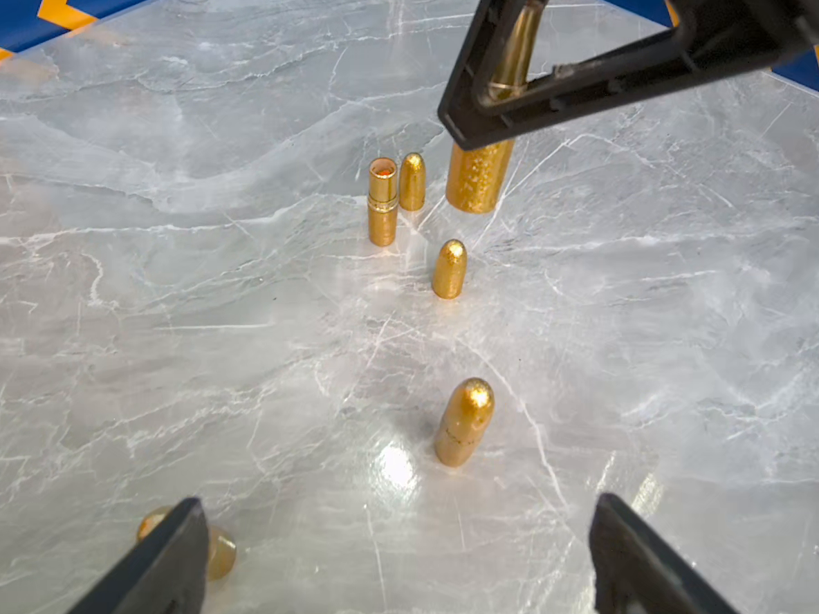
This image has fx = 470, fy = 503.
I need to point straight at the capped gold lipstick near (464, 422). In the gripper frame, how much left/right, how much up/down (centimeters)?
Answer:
Right 2.5 cm and down 5.4 cm.
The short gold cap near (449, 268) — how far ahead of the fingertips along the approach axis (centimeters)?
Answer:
17.8 cm.
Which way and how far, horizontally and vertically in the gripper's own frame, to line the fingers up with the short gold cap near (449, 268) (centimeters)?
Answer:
Right 2.8 cm and down 4.2 cm.
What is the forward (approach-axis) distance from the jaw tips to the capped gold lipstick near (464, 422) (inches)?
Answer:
3.1 in.
